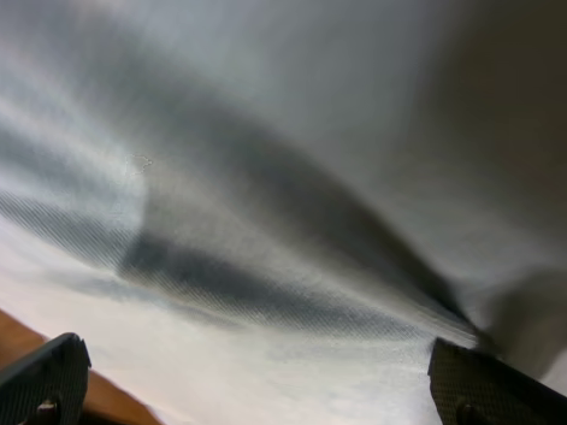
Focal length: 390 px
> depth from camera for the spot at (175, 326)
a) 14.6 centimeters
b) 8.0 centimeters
a
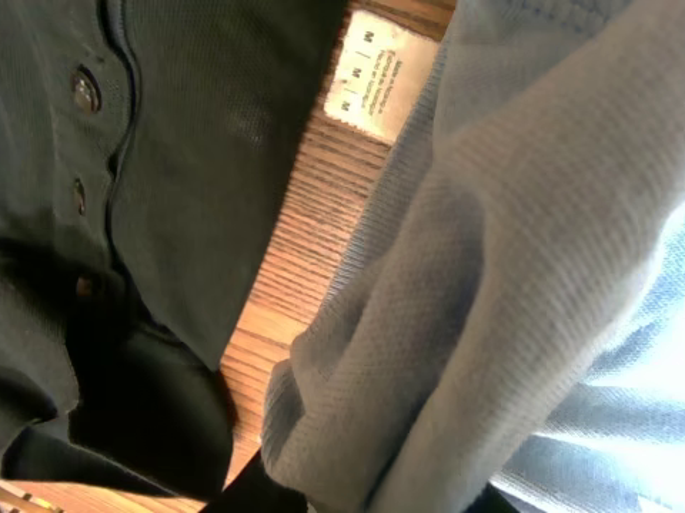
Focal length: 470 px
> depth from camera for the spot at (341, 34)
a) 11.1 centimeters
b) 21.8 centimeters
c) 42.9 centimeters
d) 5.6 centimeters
a
